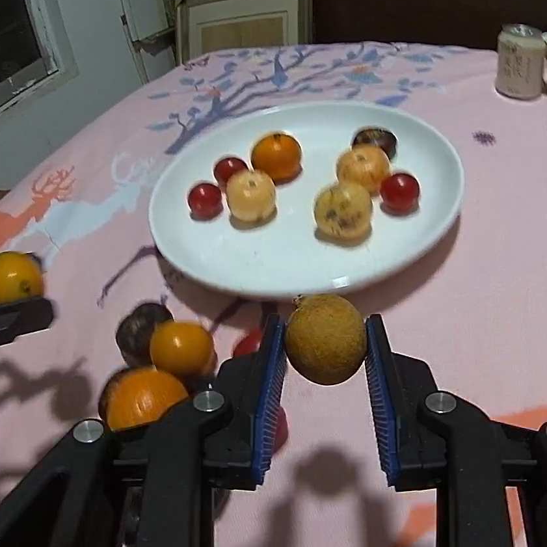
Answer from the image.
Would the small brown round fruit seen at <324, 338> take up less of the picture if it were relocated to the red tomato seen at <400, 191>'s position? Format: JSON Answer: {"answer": "yes"}
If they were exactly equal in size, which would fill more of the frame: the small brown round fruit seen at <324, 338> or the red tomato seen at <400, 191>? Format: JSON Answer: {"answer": "the small brown round fruit"}
